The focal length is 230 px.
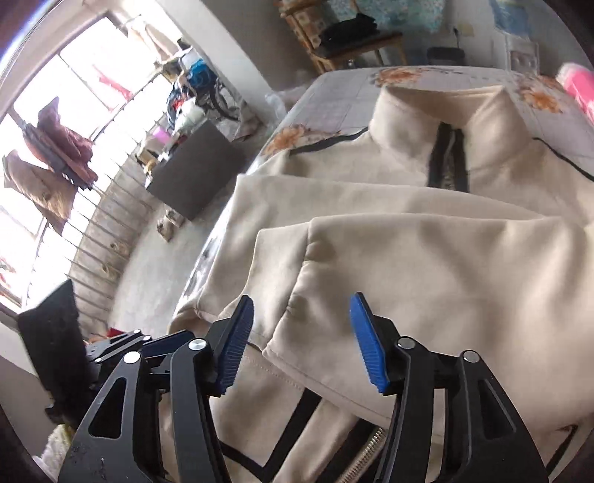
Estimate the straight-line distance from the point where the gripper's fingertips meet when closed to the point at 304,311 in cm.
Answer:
4.7

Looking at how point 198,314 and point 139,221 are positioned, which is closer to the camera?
point 198,314

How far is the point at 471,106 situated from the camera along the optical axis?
19.9cm

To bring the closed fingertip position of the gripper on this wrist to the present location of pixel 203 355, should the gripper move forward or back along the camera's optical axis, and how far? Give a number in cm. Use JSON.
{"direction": "back", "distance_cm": 6.3}

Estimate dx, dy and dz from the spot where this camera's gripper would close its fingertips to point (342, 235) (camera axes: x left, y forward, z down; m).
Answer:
(-0.031, 0.056, -0.043)

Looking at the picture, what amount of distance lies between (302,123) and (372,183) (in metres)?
0.210

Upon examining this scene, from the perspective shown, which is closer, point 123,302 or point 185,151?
point 185,151

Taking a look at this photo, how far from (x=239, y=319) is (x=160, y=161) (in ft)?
4.616

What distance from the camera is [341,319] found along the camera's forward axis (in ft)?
0.542

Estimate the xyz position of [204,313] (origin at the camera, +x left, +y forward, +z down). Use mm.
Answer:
(113, 235, 80)

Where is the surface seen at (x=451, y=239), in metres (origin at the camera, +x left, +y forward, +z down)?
(-0.114, 0.149, -0.004)

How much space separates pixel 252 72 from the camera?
43.85 inches

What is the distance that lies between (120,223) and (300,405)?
246.3 centimetres

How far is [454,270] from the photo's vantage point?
0.141 metres

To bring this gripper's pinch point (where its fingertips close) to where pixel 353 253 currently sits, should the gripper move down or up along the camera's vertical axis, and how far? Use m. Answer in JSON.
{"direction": "up", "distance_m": 0.029}

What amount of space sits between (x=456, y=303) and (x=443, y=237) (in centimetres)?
5.1

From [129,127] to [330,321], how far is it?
2.571 metres

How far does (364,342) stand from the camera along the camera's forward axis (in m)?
0.085

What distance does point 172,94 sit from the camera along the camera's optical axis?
4.505ft

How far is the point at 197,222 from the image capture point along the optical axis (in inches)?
53.11

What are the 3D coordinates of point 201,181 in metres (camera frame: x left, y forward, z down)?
(0.635, 1.286, -0.385)

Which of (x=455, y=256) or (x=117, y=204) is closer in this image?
(x=455, y=256)

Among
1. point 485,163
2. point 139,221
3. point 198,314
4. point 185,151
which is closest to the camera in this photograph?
point 485,163

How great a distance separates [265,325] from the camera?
0.629ft

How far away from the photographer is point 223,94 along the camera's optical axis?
154.6 centimetres

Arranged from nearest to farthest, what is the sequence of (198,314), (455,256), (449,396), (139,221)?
(449,396) < (455,256) < (198,314) < (139,221)
